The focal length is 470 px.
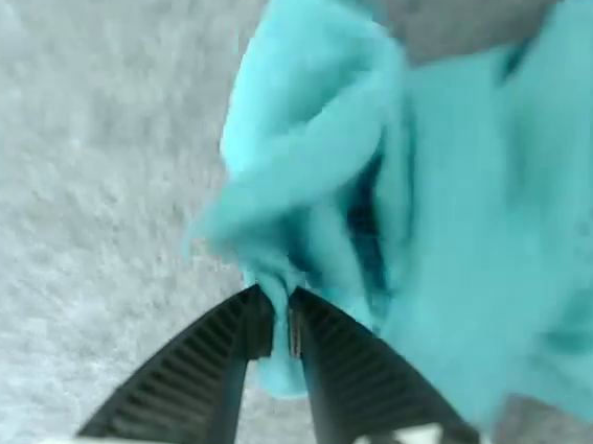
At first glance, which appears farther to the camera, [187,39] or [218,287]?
[218,287]

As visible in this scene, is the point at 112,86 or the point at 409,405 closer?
the point at 409,405

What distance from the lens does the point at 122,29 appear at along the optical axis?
0.161m

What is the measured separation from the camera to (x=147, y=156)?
17.8 centimetres

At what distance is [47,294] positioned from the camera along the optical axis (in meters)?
0.200

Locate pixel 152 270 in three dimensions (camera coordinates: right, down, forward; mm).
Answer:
(-60, 20, 196)

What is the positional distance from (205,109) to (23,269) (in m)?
0.103

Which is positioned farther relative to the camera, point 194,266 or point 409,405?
point 194,266

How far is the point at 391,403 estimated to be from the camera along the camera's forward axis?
0.290 ft

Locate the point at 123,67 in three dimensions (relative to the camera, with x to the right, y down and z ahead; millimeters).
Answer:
(-60, -54, 166)

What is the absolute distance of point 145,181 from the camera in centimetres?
18.2

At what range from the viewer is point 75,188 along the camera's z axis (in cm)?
18.3

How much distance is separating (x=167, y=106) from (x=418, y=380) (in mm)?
128

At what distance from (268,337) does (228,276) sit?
0.246 ft

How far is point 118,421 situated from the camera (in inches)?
3.24

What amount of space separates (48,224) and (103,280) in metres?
0.031

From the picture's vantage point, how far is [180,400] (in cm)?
8.9
